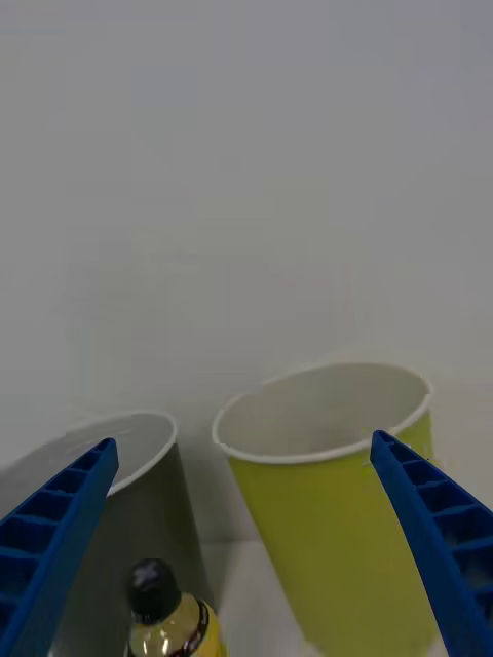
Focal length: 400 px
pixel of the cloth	not in this picture
shallower of the point at (x=340, y=449) and the point at (x=265, y=433)	the point at (x=340, y=449)
